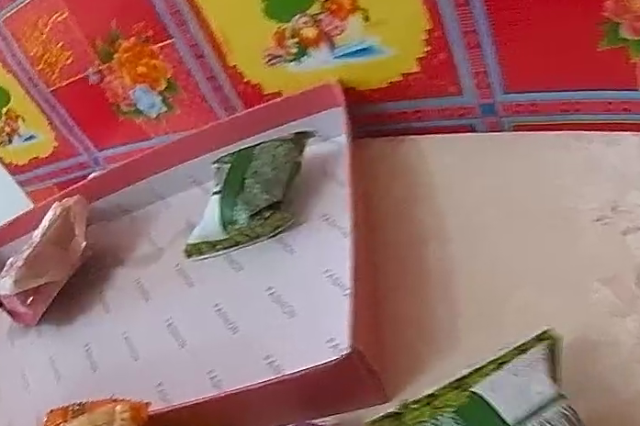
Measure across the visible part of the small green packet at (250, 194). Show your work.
True size ≈ 3.6 cm
Endpoints: (212, 181), (285, 207)
Size in the image = √((285 − 212)² + (207 − 181)²) = 77 px
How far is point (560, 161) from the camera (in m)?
0.24
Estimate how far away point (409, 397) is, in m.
0.19
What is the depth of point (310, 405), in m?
0.18
